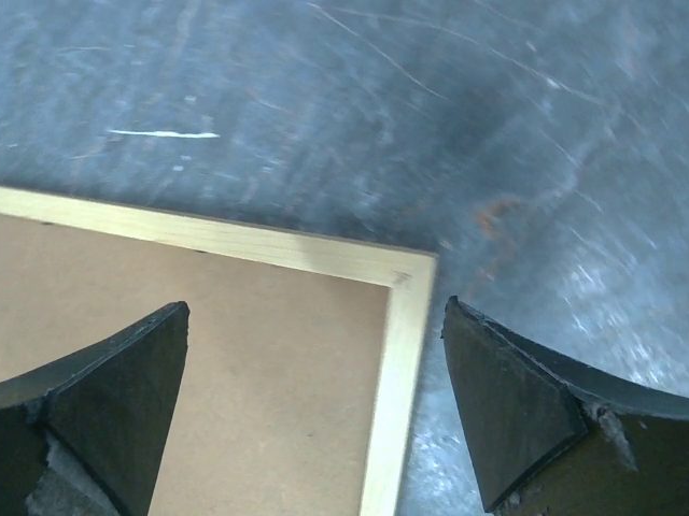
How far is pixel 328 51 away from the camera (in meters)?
0.205

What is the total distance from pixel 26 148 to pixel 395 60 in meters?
0.223

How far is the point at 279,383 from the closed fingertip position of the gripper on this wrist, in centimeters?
8.7

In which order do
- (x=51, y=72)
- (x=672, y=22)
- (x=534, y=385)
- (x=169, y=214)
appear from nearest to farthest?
(x=534, y=385)
(x=672, y=22)
(x=169, y=214)
(x=51, y=72)

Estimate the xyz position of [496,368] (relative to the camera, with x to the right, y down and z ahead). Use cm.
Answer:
(3.4, 2.5, 10.6)

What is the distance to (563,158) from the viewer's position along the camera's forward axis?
18.2 centimetres

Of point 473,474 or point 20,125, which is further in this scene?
point 20,125

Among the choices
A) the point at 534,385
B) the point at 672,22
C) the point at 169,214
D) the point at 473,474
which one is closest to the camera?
the point at 534,385

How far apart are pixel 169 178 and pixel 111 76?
66mm

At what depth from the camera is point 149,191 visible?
242 mm

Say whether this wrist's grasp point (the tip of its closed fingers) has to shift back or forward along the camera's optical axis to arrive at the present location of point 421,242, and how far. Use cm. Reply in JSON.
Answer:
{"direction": "forward", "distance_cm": 5.2}

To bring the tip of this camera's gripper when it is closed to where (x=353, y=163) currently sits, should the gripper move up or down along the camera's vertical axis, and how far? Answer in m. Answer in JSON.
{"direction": "up", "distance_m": 0.059}

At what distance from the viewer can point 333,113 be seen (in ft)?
0.680

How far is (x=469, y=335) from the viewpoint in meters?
0.124

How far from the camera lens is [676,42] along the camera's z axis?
16.8 centimetres

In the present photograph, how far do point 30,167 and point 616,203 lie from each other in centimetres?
30.3

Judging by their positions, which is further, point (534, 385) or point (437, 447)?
point (437, 447)

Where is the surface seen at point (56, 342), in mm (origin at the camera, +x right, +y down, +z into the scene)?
(-170, 50, 263)

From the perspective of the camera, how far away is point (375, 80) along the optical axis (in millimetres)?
200

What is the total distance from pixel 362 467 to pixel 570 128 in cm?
16.9

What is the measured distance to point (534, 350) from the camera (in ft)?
0.336

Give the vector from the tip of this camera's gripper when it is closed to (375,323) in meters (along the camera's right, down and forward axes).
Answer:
(0.023, 0.011, 0.058)

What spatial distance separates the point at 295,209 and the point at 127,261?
0.099 meters

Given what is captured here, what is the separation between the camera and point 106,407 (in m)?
0.088

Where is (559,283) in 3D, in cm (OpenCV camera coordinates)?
(8.4, 1.0, 18.7)

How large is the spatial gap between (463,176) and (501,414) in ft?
0.373

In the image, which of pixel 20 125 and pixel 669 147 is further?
pixel 20 125
